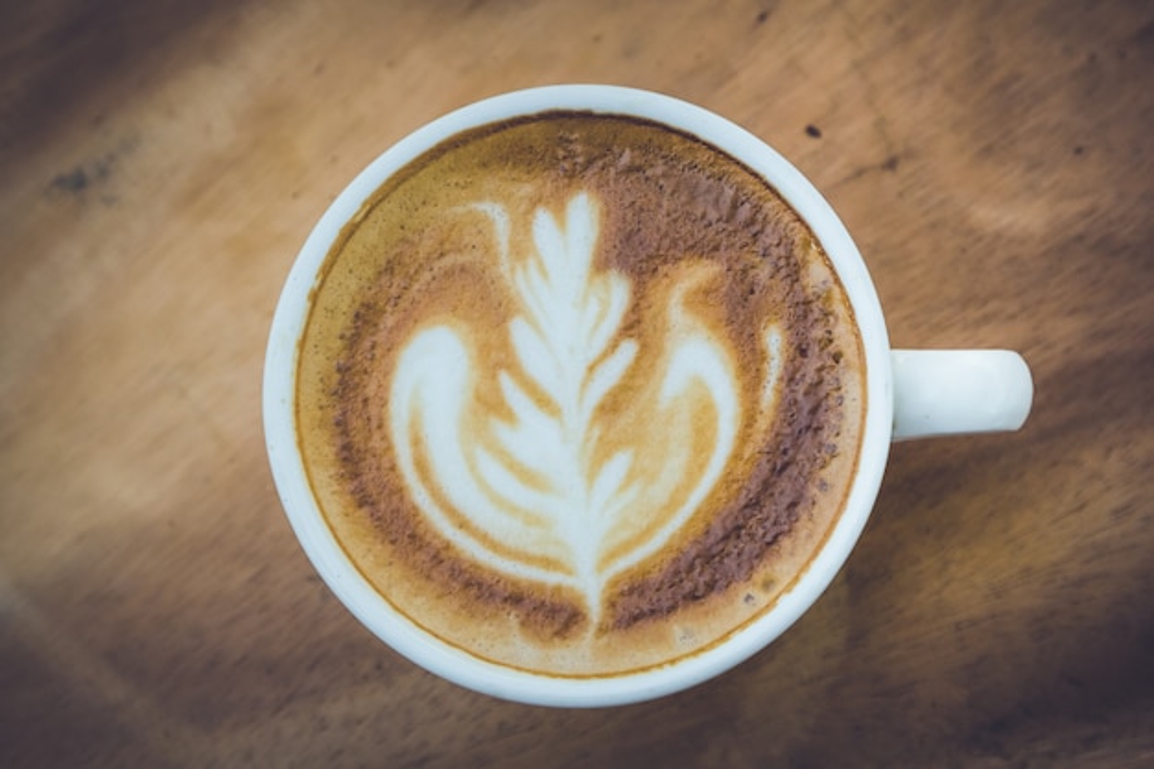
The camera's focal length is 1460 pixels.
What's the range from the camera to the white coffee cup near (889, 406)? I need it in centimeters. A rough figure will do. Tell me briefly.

The depth is 22 centimeters.

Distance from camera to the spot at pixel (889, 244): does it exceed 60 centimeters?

No.

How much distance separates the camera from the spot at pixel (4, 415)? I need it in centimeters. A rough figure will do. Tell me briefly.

The camera is 26 centimeters from the spot at pixel (4, 415).

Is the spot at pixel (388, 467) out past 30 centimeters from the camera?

No.

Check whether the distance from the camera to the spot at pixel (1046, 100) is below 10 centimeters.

No.

